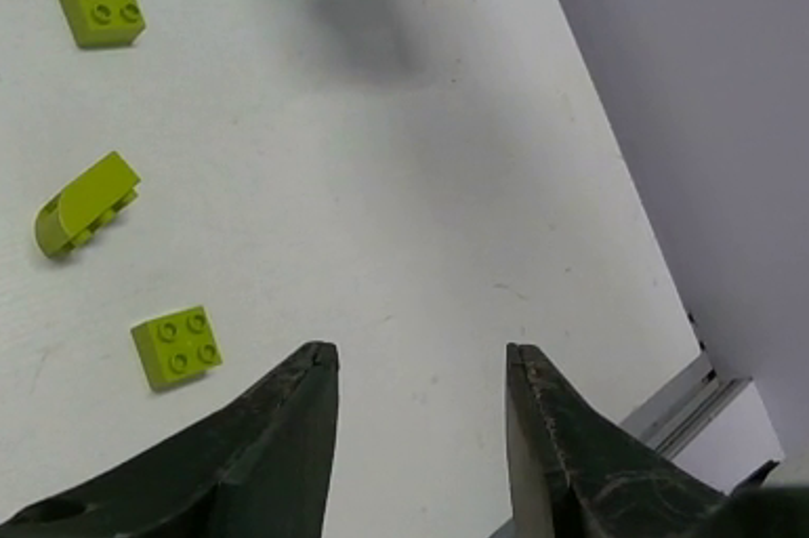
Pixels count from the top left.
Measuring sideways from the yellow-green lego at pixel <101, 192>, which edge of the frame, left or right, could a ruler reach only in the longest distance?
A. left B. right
B
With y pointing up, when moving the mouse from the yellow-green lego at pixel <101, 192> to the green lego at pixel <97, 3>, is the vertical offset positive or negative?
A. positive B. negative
A
